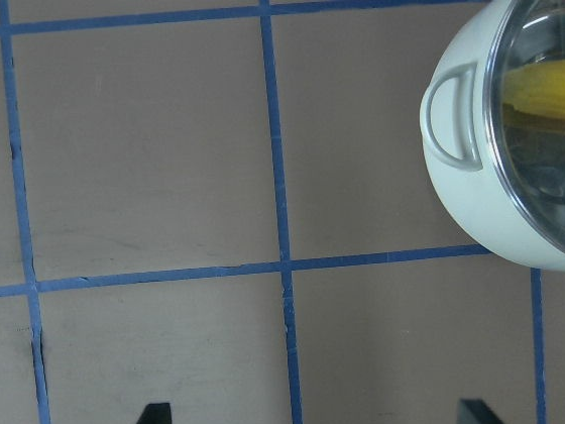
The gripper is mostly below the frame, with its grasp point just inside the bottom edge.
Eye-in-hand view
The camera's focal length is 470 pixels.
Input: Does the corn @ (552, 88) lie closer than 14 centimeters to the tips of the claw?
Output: No
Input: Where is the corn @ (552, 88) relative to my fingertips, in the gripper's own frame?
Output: 19.9 centimeters right, 15.5 centimeters up and 21.0 centimeters forward
